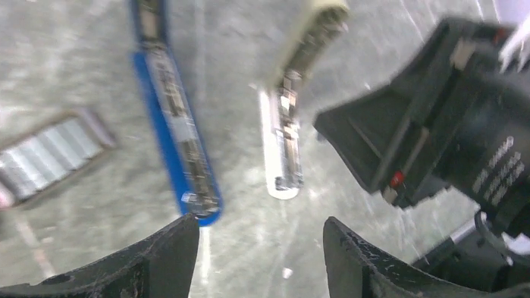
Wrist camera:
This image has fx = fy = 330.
How far ahead of the fingertips is the blue stapler at (185, 158), measured along the gripper's pointing direction? Reply in plain English. Roughly 9.3 cm.
How far ahead along the tool axis is the metal mechanism at (321, 26) from the TCP? Reply in plain English. It's 13.9 cm.
Sideways, where's the blue stapler at (185, 158) compared to the fingertips? Reply in plain English. About 6.2 cm to the left, I think.
